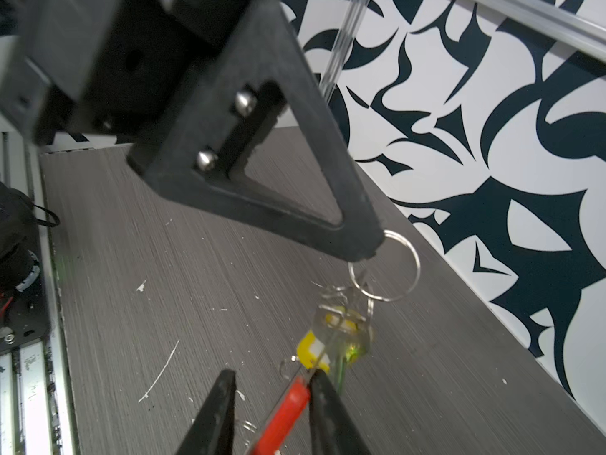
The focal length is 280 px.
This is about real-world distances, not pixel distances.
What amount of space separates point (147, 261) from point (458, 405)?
21.21 inches

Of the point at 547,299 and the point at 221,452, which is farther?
the point at 547,299

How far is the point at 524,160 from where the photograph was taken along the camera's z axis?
1.853 ft

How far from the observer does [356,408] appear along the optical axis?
7.5 cm

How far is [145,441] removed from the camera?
305 millimetres

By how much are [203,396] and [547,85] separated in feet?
2.321

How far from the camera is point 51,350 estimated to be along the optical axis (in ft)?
1.044

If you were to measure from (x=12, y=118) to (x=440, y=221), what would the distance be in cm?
75.6

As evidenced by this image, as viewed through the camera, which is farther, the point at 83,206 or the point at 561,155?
the point at 561,155

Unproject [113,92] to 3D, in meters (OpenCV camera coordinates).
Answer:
(-0.048, -0.032, 0.065)

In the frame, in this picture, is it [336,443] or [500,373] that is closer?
[336,443]

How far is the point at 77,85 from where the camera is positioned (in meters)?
0.057

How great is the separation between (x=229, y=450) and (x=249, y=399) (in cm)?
33.2

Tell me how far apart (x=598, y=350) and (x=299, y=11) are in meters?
0.862

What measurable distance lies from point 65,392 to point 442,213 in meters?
0.751

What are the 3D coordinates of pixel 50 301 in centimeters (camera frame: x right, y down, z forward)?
(-34.3, 9.3, 34.6)

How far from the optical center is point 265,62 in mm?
78

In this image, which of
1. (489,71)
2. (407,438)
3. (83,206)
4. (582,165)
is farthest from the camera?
(489,71)

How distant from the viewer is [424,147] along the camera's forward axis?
69.7 cm

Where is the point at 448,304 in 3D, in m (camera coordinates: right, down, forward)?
(0.286, 0.144, 0.601)

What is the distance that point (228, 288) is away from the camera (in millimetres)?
450

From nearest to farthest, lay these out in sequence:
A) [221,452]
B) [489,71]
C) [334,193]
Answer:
[221,452] < [334,193] < [489,71]

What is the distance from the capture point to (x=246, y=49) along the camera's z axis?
0.076 m
